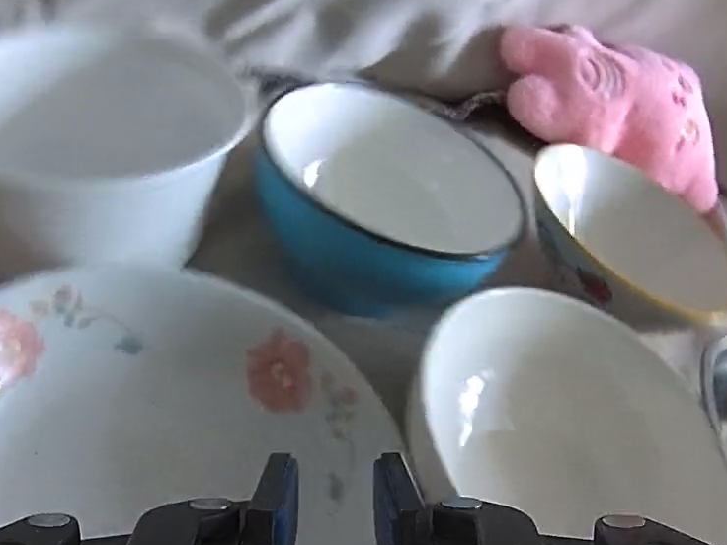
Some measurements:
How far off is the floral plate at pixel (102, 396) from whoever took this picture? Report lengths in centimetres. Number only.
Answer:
28.3
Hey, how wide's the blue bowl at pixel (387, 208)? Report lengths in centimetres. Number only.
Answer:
13.1
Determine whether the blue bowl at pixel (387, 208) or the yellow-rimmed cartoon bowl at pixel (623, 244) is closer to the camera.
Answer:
blue bowl
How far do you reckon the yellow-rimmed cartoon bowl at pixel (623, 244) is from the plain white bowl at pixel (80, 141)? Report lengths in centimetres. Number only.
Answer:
34.6
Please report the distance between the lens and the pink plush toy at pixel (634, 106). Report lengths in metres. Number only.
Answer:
0.595
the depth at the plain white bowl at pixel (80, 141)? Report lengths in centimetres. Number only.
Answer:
34.5
